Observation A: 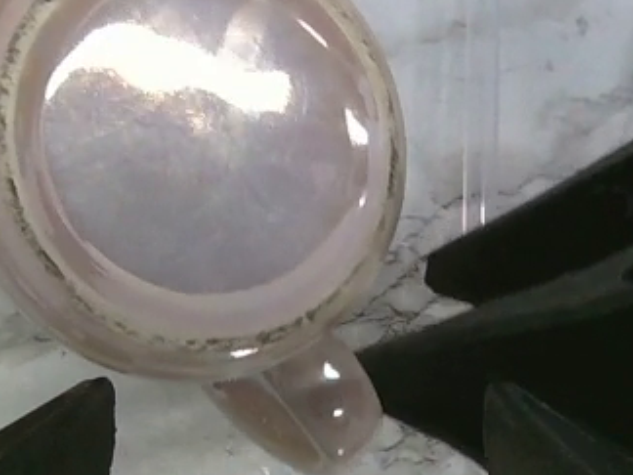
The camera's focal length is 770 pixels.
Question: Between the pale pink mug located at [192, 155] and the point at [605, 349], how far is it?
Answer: Approximately 0.084 m.

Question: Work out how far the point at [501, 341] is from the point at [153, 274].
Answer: Approximately 0.071 m.

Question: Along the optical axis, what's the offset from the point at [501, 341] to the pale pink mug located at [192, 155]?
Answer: Approximately -0.021 m.

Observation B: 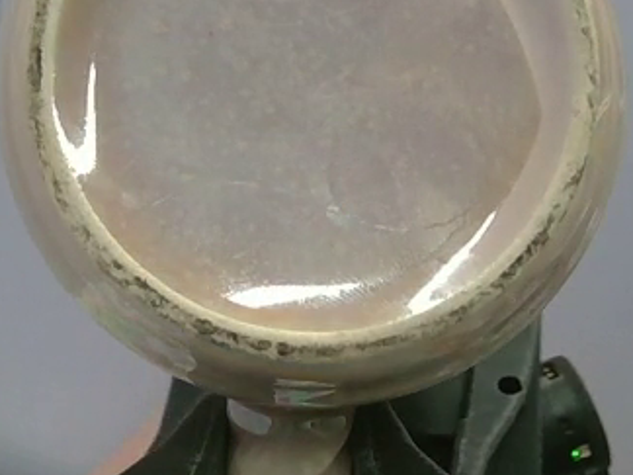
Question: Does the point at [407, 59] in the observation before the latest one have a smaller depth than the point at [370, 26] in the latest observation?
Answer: No.

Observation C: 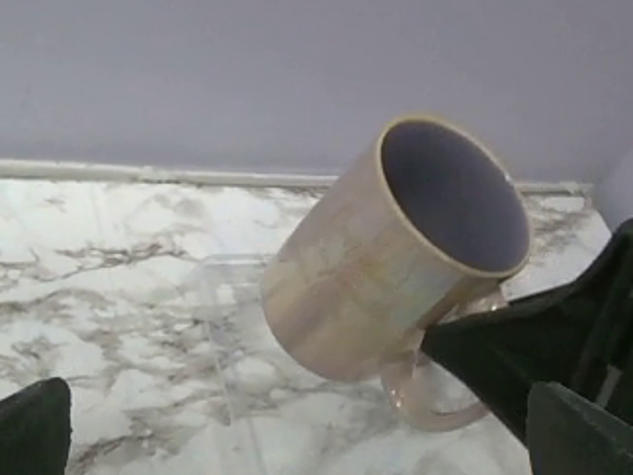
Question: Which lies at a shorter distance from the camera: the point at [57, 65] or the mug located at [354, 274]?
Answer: The mug located at [354, 274].

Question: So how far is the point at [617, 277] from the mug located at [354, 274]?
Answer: Approximately 0.115 m.

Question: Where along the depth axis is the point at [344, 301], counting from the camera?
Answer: Approximately 0.345 m.

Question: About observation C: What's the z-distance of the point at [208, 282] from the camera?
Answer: Approximately 0.627 m.

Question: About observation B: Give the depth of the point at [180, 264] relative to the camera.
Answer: Approximately 0.095 m.

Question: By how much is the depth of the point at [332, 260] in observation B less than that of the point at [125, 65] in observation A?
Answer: 0.035 m.

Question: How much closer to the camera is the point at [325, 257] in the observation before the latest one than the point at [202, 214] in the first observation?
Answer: 0.039 m.

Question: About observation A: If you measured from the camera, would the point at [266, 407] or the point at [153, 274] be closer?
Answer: The point at [153, 274].

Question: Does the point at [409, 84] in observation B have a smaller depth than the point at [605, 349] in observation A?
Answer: Yes.

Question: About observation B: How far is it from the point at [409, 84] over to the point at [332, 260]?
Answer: Approximately 0.024 m.

